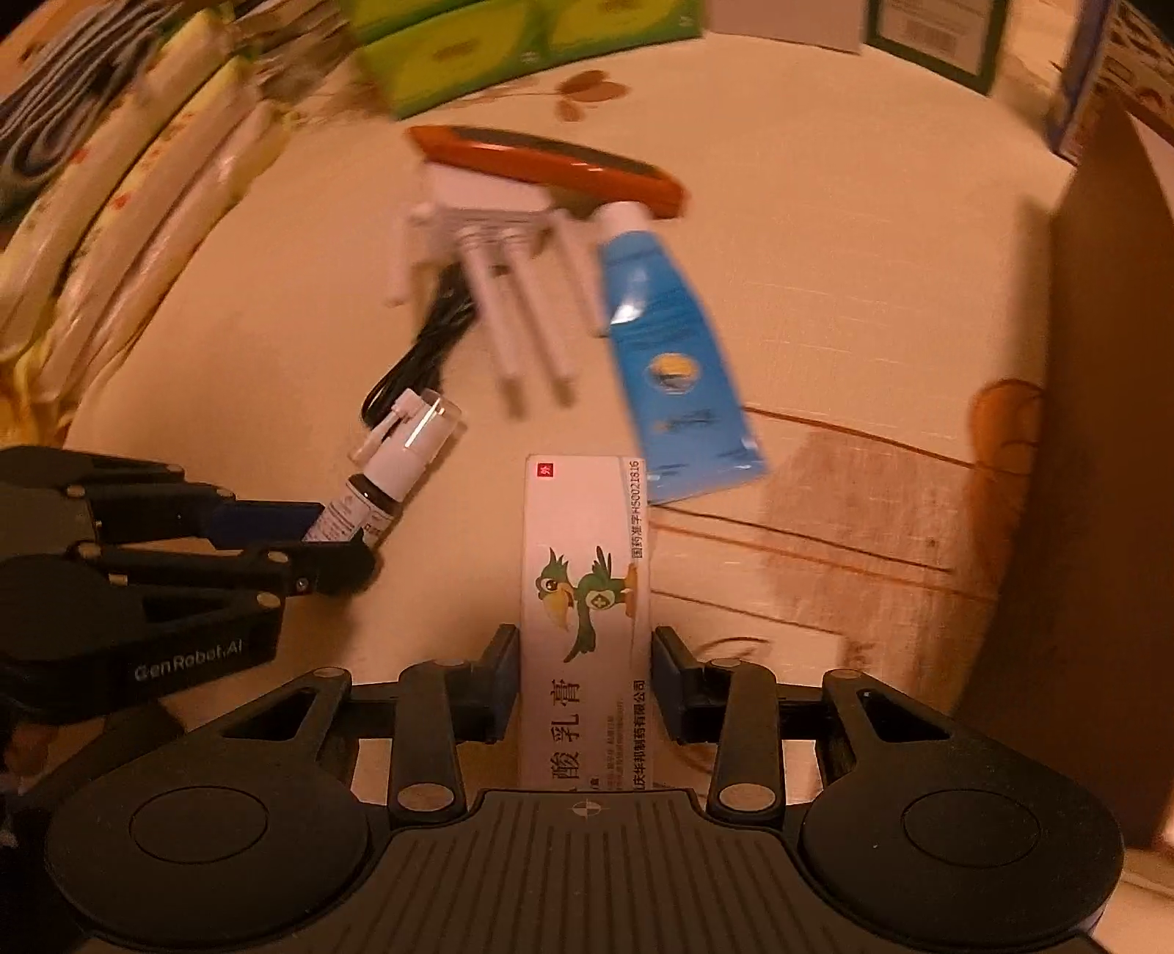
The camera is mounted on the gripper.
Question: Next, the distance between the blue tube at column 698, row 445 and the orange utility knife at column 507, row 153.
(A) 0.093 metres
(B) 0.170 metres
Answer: B

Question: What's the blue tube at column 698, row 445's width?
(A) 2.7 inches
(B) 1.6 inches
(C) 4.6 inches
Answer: B

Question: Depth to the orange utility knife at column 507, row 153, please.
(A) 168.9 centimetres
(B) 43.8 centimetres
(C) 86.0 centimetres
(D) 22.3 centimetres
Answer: D

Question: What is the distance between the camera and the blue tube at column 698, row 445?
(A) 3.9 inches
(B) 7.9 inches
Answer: B

